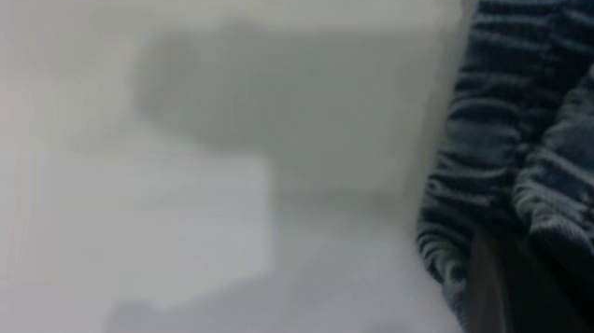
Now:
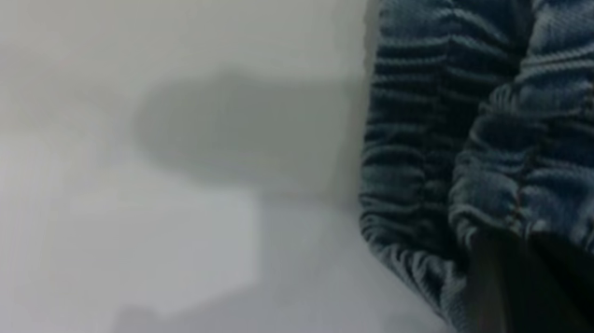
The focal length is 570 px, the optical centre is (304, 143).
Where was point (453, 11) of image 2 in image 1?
out of view
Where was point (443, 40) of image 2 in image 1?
out of view
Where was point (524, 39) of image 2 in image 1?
out of view
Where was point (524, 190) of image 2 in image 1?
out of view
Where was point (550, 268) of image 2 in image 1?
on the gripper
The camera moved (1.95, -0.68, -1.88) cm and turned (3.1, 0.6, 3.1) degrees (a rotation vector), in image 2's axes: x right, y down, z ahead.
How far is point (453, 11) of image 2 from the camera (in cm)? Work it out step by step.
Same point in image 1: out of view, so can't triangulate
Estimated depth ≈ 15.7 cm
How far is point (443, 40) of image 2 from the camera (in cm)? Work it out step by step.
Same point in image 1: out of view, so can't triangulate
Estimated depth ≈ 15.8 cm
